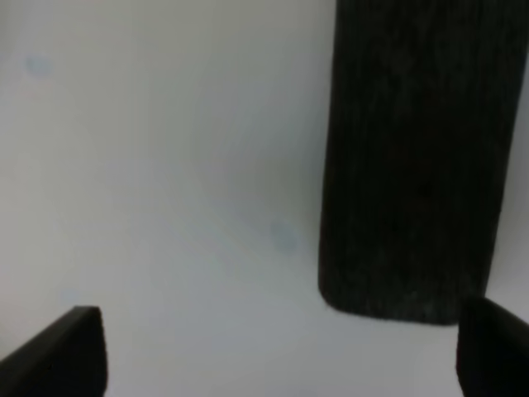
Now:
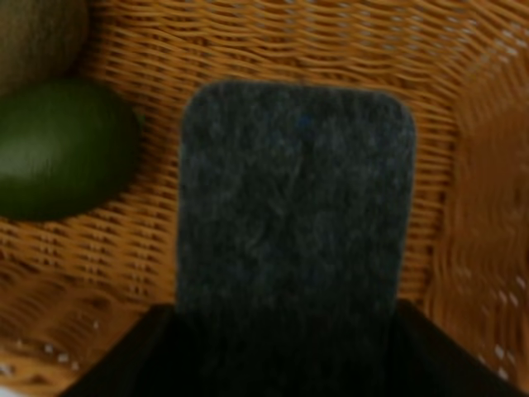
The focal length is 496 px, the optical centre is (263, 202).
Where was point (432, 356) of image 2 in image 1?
on the gripper
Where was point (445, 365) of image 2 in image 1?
on the gripper
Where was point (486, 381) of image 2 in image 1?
on the gripper
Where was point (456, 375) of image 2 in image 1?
on the gripper
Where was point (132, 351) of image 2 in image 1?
on the gripper
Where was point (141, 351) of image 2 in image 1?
on the gripper
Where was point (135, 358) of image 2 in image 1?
on the gripper
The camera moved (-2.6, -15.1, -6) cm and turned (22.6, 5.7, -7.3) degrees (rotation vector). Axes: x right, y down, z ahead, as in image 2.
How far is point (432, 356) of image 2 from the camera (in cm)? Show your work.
Match in image 1: it moves with the camera, so can't triangulate
Depth ≈ 10.0 cm
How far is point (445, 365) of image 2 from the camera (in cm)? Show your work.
Match in image 1: it moves with the camera, so can't triangulate
Depth ≈ 9.6 cm
